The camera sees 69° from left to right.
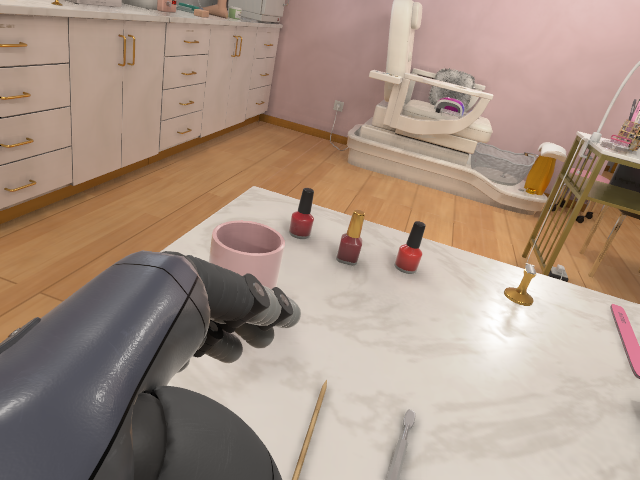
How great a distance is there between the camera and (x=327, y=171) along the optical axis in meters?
3.499

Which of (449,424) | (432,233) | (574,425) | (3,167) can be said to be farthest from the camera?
(432,233)

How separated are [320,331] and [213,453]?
0.406m

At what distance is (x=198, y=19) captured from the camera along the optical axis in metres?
2.757

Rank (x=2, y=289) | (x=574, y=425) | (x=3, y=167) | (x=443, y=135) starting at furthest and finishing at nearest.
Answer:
(x=443, y=135)
(x=3, y=167)
(x=2, y=289)
(x=574, y=425)

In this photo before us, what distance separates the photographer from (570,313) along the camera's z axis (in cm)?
64.4

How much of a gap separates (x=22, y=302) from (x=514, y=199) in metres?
3.144

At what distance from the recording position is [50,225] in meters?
2.038

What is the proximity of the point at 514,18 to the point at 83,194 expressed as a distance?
3.273m

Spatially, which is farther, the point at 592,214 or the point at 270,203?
the point at 592,214

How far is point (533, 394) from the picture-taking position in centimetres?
47.4

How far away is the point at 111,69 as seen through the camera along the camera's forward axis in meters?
2.214

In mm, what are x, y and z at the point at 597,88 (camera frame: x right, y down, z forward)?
(2127, -1161, 3597)

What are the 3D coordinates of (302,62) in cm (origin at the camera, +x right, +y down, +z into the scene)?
(-15.4, -156.1, 412.6)

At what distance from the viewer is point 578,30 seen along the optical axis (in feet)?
11.446

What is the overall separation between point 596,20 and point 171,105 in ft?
10.126

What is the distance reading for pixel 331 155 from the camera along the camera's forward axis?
3897 millimetres

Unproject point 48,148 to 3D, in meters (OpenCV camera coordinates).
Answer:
(-1.154, -0.389, 1.995)

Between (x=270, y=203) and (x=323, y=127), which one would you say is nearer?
(x=270, y=203)

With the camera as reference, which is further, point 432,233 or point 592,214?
point 592,214

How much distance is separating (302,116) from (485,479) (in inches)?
164.11

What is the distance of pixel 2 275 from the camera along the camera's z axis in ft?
5.501

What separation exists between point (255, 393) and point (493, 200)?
11.375 feet
